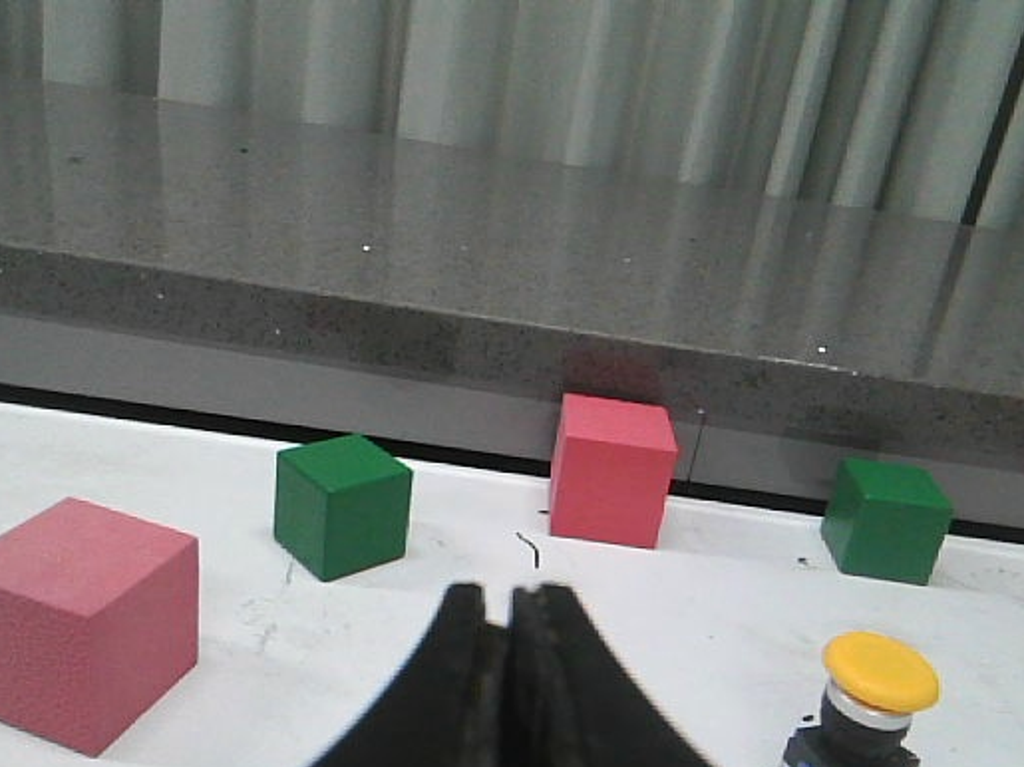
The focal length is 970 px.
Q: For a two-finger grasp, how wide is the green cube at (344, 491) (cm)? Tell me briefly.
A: A grasp on the green cube at (344, 491) requires a jaw opening of about 6.4 cm.
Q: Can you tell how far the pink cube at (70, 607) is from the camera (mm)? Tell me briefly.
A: Along the camera's viewing axis, the pink cube at (70, 607) is 322 mm out.
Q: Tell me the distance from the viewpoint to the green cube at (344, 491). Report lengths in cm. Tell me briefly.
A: The green cube at (344, 491) is at a depth of 44.5 cm.
